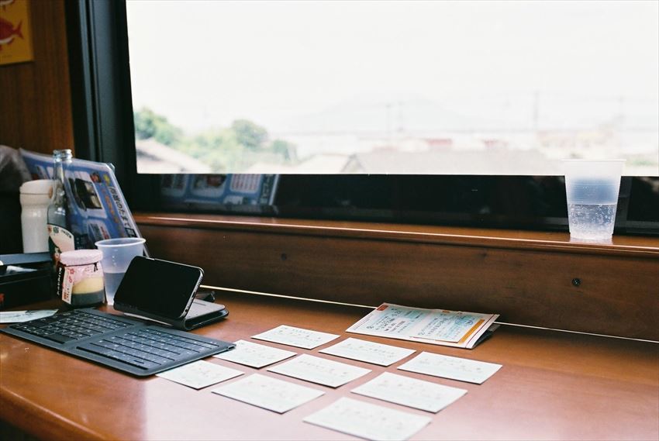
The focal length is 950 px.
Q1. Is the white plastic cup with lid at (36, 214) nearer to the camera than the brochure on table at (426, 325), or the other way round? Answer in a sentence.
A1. It looks like the brochure on table is nearer.

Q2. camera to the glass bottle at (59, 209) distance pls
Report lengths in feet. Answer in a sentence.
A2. It's about 4.2 feet away.

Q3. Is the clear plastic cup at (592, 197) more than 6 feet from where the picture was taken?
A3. no

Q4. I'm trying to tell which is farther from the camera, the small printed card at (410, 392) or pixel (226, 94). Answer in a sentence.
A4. Pixel (226, 94) lies farther out.

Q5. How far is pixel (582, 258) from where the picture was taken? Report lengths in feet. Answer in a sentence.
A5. The depth is 3.3 feet.

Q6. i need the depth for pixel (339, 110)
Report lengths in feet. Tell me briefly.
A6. Maybe 4.2 feet.

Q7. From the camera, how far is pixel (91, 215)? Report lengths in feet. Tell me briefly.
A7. About 4.2 feet from the camera.

